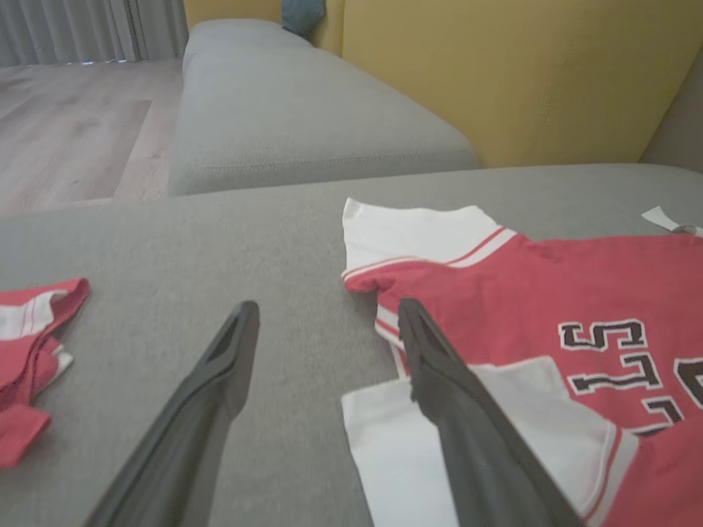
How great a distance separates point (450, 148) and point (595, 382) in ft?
1.757

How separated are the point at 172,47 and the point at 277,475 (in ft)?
12.289

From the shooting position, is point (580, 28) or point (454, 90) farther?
point (454, 90)

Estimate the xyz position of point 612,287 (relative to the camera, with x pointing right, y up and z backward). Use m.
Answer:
(0.198, -0.018, -0.280)

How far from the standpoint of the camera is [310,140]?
0.600 meters

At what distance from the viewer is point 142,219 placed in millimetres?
336

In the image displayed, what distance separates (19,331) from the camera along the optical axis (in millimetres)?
199

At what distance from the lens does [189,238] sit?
0.309 meters

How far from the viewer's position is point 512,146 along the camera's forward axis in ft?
2.224

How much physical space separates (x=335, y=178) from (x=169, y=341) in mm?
434

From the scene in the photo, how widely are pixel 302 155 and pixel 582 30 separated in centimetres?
45.4

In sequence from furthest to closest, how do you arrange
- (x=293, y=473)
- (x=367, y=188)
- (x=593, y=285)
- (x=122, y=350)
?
1. (x=367, y=188)
2. (x=593, y=285)
3. (x=122, y=350)
4. (x=293, y=473)

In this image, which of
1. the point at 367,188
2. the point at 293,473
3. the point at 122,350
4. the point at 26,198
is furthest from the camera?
the point at 26,198

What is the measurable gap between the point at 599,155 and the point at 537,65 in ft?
0.700

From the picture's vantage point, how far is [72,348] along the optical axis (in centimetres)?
20.6

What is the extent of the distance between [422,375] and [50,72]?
3602mm

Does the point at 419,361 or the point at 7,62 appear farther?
the point at 7,62

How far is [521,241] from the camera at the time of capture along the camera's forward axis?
309 millimetres

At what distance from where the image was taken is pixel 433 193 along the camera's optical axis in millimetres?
405

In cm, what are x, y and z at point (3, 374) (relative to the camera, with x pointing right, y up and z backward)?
(-18.4, -5.8, -16.8)

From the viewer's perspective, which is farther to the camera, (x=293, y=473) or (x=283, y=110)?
(x=283, y=110)

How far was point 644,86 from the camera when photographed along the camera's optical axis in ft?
2.028

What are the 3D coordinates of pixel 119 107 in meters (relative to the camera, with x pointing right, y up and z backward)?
(-1.244, 0.845, -1.849)
